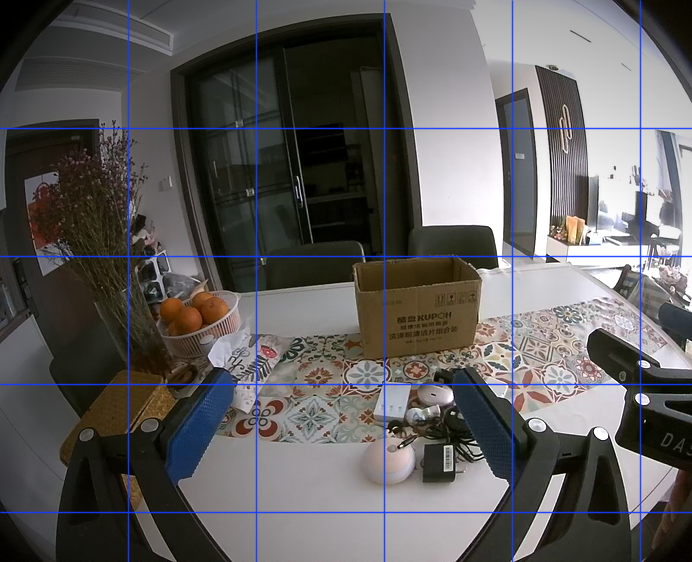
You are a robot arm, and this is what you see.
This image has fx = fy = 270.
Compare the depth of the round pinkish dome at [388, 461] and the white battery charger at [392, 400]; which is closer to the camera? round pinkish dome
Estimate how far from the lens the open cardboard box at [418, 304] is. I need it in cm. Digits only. 45.5
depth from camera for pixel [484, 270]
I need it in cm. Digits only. 82.9
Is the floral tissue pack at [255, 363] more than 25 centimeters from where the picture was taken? yes
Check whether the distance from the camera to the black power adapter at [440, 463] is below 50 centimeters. yes
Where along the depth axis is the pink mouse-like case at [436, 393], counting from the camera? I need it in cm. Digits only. 37.9
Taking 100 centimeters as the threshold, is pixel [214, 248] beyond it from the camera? yes
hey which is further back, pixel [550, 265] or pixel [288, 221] pixel [288, 221]
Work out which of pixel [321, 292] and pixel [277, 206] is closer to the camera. pixel [321, 292]
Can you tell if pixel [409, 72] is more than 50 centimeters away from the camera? yes
